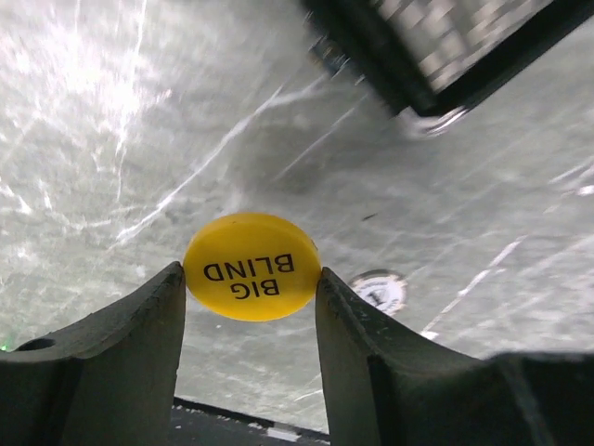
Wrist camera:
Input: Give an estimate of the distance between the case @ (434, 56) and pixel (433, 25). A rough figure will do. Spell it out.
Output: Nine millimetres
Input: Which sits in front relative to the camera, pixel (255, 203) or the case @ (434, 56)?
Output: The case @ (434, 56)
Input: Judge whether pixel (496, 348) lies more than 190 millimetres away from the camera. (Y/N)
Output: Y
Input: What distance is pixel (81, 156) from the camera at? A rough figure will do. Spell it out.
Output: One hundred seventy-five millimetres
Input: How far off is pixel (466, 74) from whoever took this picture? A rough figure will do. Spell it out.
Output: One hundred thirty-nine millimetres
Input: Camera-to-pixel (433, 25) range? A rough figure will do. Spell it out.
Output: One hundred twenty millimetres
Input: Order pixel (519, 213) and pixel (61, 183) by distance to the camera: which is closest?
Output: Pixel (61, 183)
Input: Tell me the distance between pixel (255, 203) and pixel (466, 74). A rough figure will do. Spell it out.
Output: One hundred seven millimetres
